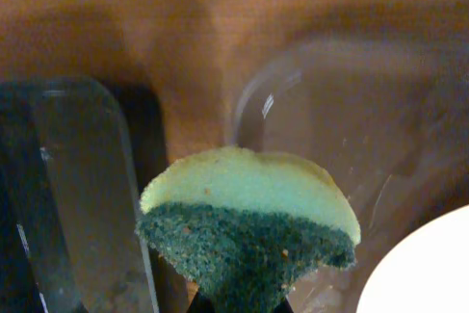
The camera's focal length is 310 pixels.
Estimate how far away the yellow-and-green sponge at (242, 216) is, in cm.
7.8
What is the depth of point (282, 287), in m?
0.072
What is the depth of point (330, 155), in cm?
16.3
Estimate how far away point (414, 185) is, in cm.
15.3
